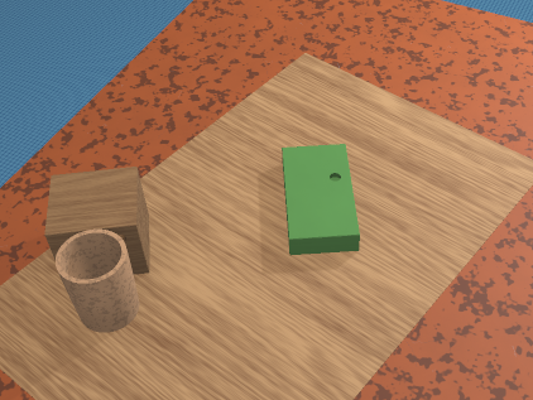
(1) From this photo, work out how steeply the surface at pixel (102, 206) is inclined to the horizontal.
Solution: 0°
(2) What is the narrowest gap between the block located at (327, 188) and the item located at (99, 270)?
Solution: 12.3 centimeters
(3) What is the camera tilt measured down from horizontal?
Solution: 47°
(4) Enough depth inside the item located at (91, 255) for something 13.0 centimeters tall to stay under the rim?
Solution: No
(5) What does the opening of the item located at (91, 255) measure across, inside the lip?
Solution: 4.3 centimeters
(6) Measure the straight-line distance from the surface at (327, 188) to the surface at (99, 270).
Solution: 19.7 centimeters
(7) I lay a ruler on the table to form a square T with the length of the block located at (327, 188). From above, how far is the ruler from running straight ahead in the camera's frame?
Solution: 88°
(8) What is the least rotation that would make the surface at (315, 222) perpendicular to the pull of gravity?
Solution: 0°
